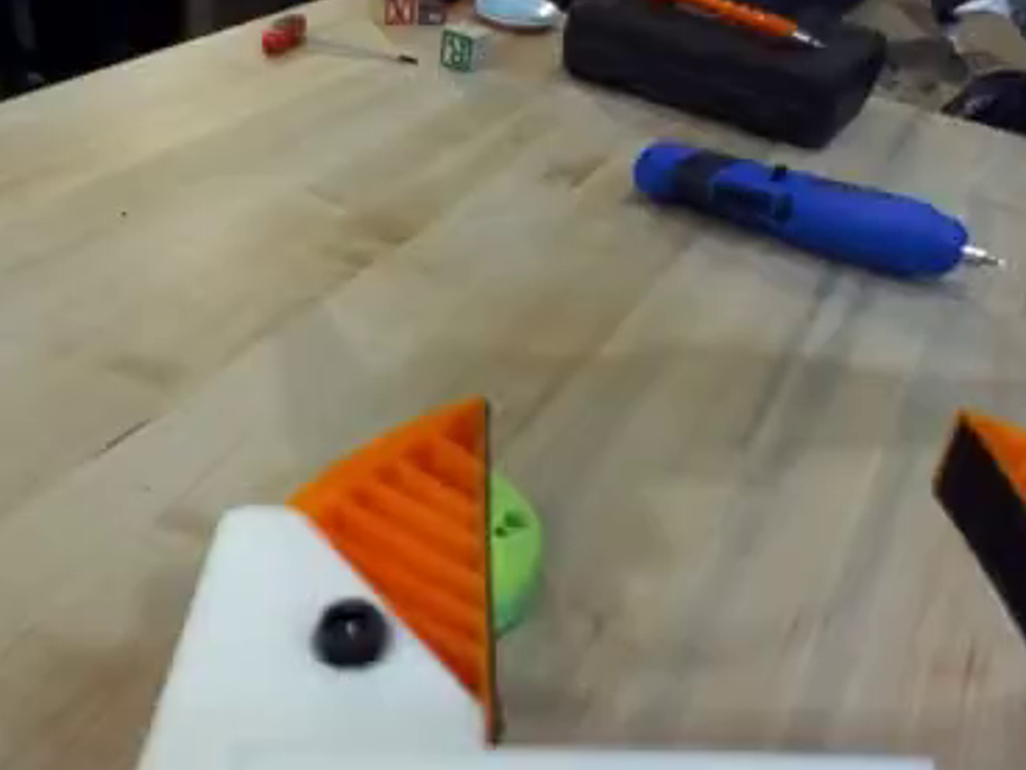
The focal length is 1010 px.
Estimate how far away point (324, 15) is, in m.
0.916
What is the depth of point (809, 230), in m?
0.623
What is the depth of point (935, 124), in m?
0.877
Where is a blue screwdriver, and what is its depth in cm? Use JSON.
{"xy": [879, 230], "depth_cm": 60.7}
